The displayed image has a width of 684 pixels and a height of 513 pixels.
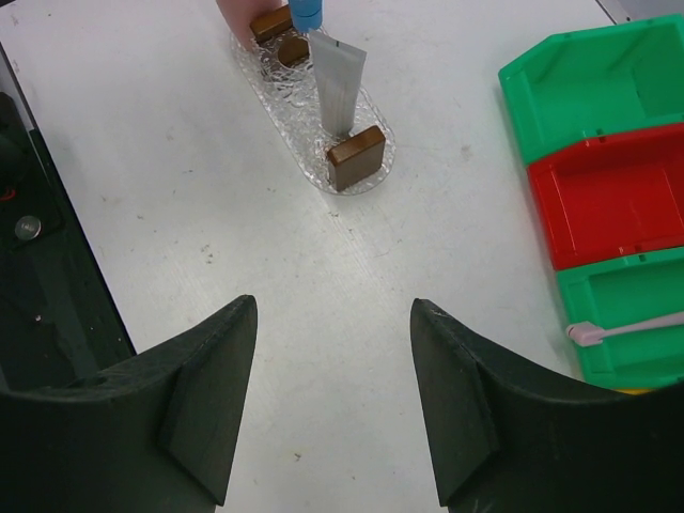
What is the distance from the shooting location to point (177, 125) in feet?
1.68

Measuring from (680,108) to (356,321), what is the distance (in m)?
0.42

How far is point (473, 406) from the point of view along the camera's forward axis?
8.1cm

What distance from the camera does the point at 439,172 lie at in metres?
0.49

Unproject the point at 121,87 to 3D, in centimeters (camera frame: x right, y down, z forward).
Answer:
(-27.6, -21.2, 52.6)

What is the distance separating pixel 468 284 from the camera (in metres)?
0.47

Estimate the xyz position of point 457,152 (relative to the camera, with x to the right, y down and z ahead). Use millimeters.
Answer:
(140, -122, 498)

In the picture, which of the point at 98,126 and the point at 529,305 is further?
the point at 98,126

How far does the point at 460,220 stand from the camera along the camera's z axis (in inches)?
18.95

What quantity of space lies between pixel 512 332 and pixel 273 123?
36.7cm

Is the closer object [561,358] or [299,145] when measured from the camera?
[561,358]

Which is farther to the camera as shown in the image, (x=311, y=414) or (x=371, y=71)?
(x=371, y=71)

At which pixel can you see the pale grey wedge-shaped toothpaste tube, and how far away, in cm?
(338,91), 36.7 cm

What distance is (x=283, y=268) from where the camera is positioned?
47.4cm

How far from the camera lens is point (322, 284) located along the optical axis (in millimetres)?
470

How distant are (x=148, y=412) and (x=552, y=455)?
60 mm

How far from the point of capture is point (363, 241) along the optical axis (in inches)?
18.85

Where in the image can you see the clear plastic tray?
(314,162)

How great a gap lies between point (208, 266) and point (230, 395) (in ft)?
1.25
